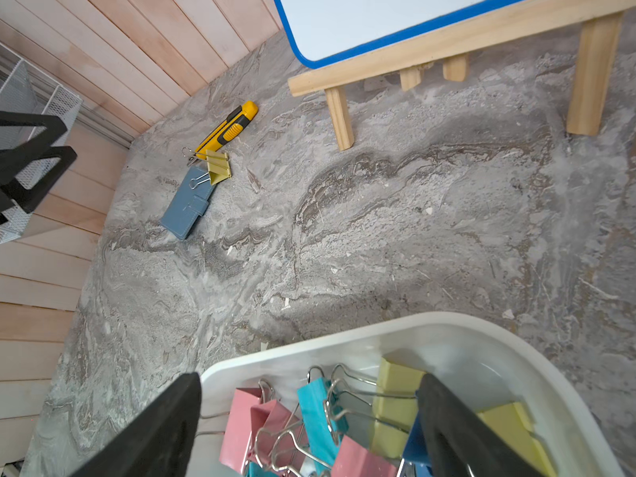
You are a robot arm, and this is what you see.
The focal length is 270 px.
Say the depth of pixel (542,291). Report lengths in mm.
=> Somewhere near 173mm.
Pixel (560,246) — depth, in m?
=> That's 0.175m.
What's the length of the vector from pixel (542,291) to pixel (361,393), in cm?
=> About 13.7cm apart.
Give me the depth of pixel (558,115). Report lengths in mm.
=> I'd say 198mm.
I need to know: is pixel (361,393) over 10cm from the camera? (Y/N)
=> Y
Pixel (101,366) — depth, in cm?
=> Its depth is about 43.9cm.
